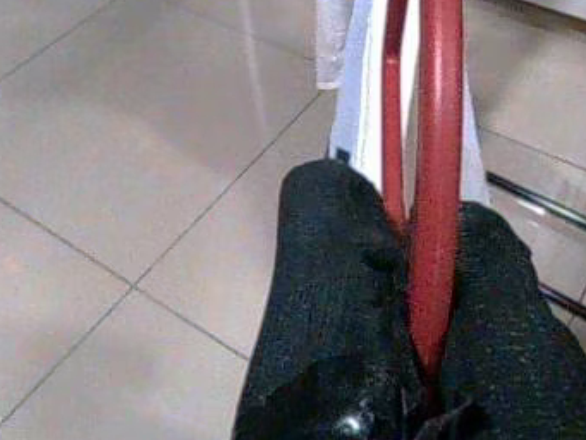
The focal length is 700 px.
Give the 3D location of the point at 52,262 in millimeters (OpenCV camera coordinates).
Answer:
(-345, 58, 1043)

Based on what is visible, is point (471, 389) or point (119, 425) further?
point (119, 425)

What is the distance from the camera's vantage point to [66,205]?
1.102 metres

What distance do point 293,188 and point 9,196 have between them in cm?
111.9

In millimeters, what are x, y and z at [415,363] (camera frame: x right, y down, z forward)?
(11, 13, 64)

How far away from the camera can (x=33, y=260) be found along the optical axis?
3.440 feet

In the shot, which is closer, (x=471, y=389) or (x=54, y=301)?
(x=471, y=389)

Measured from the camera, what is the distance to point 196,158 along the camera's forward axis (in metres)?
1.144

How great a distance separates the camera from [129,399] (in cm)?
91.5

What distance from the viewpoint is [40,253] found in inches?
41.54

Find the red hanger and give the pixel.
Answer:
(435,167)

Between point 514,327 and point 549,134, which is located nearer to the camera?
point 514,327

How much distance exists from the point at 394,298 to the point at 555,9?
1319mm

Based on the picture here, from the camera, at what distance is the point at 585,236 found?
0.998 meters

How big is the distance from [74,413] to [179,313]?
0.175 metres

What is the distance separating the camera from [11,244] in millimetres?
1070

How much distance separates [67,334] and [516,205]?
26.34 inches

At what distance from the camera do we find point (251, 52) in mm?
1296
